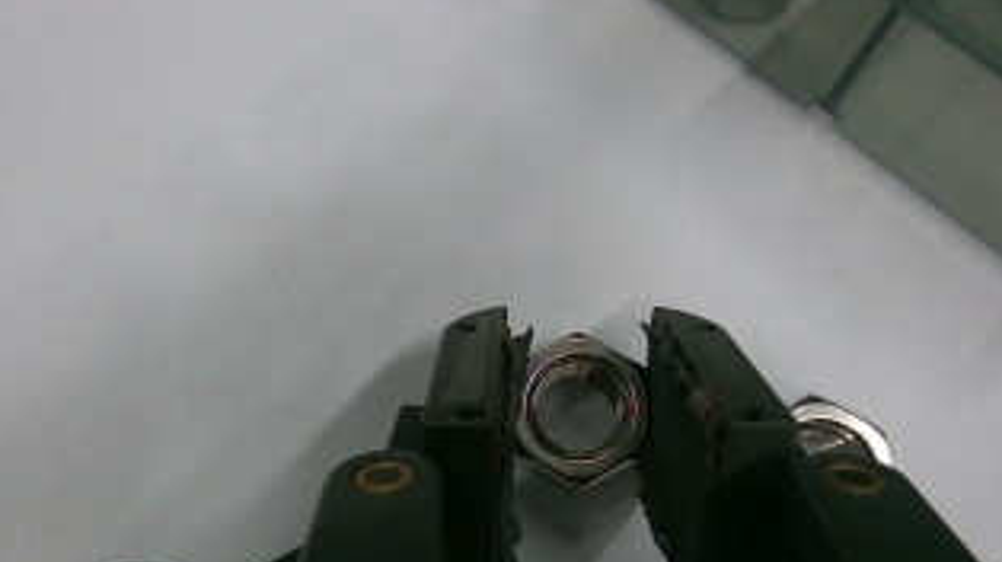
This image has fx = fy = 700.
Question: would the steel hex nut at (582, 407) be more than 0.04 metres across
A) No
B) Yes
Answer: A

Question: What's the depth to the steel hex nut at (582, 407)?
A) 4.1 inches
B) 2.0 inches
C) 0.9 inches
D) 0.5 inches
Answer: A

